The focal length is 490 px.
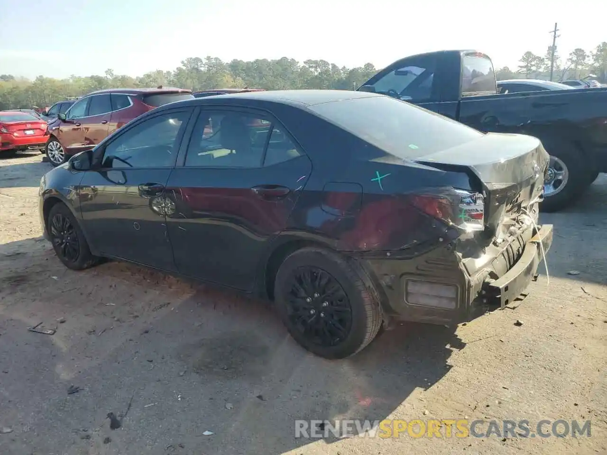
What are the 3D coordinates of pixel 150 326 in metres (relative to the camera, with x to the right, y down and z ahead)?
(-1.19, 0.77, 3.78)

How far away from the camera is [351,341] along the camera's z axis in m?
3.01

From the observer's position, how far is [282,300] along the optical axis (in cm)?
326

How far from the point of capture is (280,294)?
10.7 ft

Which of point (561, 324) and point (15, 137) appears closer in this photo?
point (561, 324)

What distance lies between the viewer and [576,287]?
13.4ft

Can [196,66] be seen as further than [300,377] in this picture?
Yes

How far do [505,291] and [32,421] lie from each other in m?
2.76

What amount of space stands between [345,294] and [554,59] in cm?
7706

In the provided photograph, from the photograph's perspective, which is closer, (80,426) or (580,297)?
(80,426)

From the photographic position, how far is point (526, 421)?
8.46ft

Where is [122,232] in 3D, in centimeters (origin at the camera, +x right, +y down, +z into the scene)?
(-155, 5, 418)

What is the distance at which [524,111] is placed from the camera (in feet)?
19.6

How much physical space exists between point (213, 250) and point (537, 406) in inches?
89.7

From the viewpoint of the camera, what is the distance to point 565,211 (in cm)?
631

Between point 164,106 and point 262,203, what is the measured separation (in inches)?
56.2

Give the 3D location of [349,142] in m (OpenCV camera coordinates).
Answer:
(0.28, -0.51, 2.95)

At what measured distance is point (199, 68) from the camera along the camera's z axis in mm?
74250

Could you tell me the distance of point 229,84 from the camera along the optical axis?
163ft

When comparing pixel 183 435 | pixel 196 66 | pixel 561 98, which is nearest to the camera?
pixel 183 435

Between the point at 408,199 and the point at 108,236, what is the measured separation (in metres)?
2.88

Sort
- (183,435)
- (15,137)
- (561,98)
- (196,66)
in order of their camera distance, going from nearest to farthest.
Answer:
(183,435) → (561,98) → (15,137) → (196,66)

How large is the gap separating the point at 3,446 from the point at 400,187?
8.27ft
